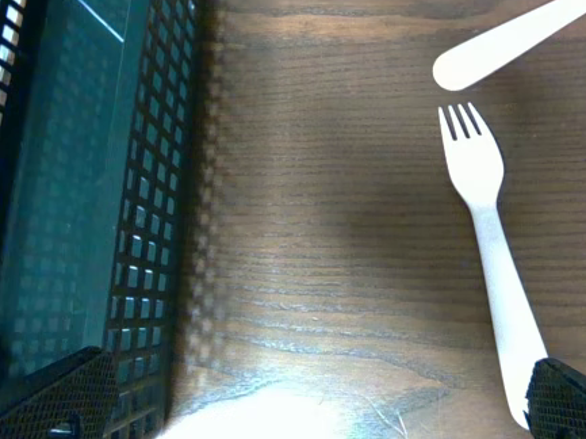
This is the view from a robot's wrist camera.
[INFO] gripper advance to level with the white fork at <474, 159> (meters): 0.136
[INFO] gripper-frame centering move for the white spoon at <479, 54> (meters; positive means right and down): (0.084, -0.058)
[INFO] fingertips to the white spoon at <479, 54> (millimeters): 204
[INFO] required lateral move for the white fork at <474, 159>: right
